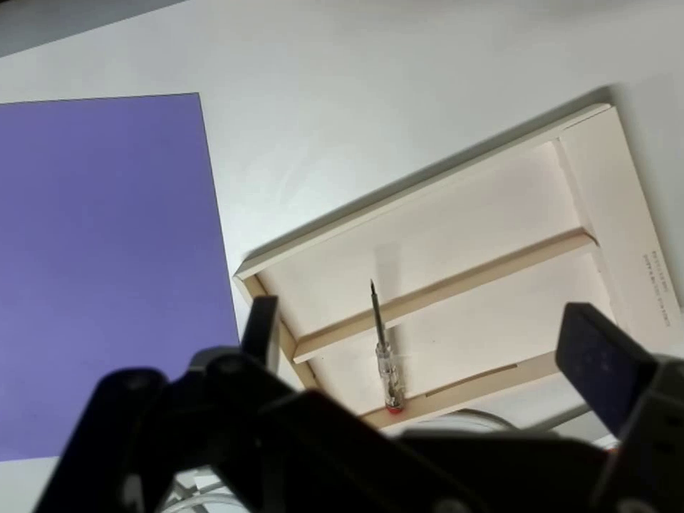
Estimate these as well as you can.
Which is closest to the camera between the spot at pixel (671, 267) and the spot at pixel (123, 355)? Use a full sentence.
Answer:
Between the spot at pixel (123, 355) and the spot at pixel (671, 267), the nearer to the camera turns out to be the spot at pixel (671, 267).
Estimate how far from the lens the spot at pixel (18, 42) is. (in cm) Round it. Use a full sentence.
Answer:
The spot at pixel (18, 42) appears at a camera distance of 37 centimetres.
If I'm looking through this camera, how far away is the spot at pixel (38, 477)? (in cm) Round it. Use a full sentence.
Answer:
The estimated depth of the spot at pixel (38, 477) from the camera is 52 centimetres.
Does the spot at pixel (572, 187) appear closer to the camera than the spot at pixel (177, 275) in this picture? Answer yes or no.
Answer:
Yes
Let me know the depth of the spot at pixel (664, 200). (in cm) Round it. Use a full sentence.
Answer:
From where the picture was taken, the spot at pixel (664, 200) is about 38 centimetres away.
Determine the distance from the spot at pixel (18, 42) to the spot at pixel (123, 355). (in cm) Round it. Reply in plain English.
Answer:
Straight-line distance, the spot at pixel (18, 42) to the spot at pixel (123, 355): 26 centimetres.
